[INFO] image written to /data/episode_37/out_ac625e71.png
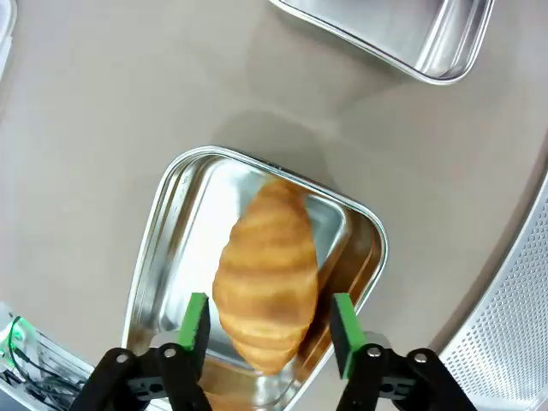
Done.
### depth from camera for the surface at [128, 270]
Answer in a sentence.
In this image, the depth of the surface at [128, 270] is roughly 22.8 centimeters.

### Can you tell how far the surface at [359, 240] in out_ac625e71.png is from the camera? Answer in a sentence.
Seen from the camera, the surface at [359, 240] in out_ac625e71.png lies at a depth of 19.2 centimeters.

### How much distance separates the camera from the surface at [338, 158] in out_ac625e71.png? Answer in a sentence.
Relative to the camera, the surface at [338, 158] in out_ac625e71.png sits at a depth of 19.9 centimeters.

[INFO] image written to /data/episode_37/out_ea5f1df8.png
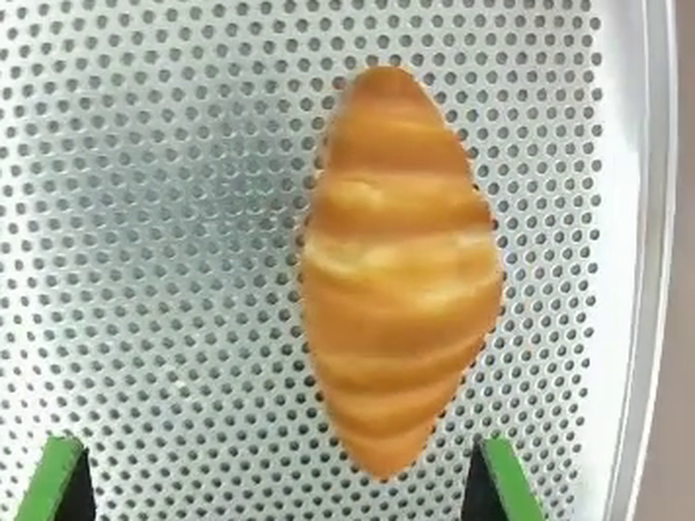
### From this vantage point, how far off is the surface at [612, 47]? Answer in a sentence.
The surface at [612, 47] lies at roughly 25.7 centimeters from the camera.

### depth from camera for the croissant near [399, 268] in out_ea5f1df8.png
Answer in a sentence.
The croissant near [399, 268] in out_ea5f1df8.png appears at a camera distance of 21.6 centimeters.

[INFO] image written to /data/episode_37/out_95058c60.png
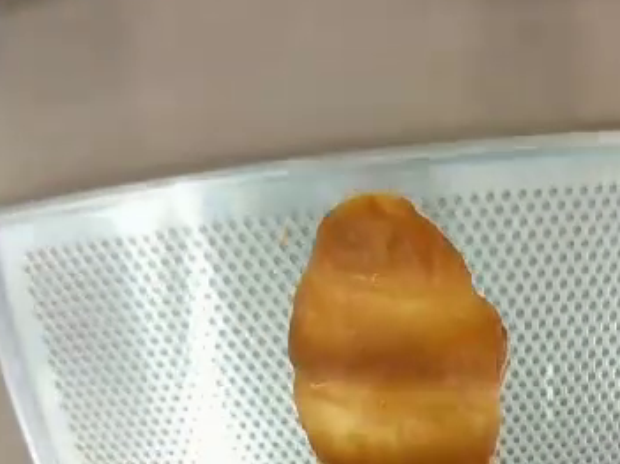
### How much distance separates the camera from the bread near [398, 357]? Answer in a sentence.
As far as I can tell, the bread near [398, 357] is 11.0 centimeters from the camera.

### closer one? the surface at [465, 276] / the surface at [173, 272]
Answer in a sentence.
Of the surface at [465, 276] and the surface at [173, 272], the one in front from the camera's view is the surface at [465, 276].

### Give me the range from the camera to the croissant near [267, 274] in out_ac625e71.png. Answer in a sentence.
From the lens, the croissant near [267, 274] in out_ac625e71.png is about 17.7 centimeters away.

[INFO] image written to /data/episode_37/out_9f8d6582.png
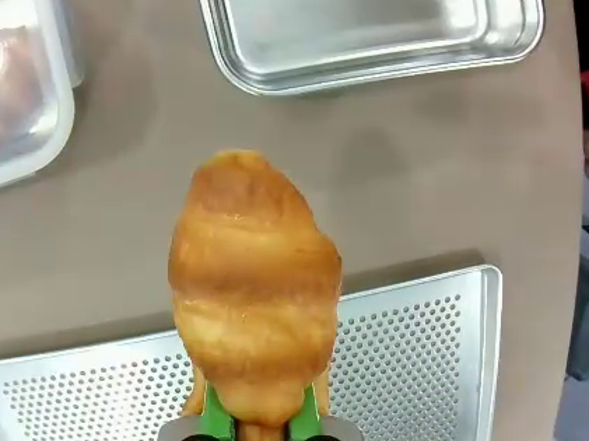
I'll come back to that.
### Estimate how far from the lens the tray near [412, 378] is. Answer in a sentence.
The depth of the tray near [412, 378] is 37.1 centimeters.

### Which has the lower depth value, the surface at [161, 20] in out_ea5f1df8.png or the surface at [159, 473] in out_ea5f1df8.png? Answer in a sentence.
Comparing the surface at [161, 20] in out_ea5f1df8.png and the surface at [159, 473] in out_ea5f1df8.png, the smaller distance from the camera belongs to the surface at [161, 20] in out_ea5f1df8.png.

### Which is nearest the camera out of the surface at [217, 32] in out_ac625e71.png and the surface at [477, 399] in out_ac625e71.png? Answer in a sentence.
Between the surface at [217, 32] in out_ac625e71.png and the surface at [477, 399] in out_ac625e71.png, the one that comes first in depth is the surface at [217, 32] in out_ac625e71.png.

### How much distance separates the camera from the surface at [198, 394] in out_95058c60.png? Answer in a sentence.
The surface at [198, 394] in out_95058c60.png has a depth from the camera of 34.8 centimeters.

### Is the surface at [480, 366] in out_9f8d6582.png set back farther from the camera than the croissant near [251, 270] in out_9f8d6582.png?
Yes.

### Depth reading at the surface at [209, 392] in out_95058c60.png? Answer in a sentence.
Along the camera's viewing axis, the surface at [209, 392] in out_95058c60.png is 34.7 centimeters out.

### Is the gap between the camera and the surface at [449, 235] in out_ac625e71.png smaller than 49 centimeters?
Yes.

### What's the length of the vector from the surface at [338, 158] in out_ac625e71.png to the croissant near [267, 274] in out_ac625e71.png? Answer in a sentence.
Measured point to point, the surface at [338, 158] in out_ac625e71.png and the croissant near [267, 274] in out_ac625e71.png are 8.8 centimeters apart.

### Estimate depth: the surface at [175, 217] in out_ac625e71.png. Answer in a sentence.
The distance from the camera to the surface at [175, 217] in out_ac625e71.png is 19.8 centimeters.

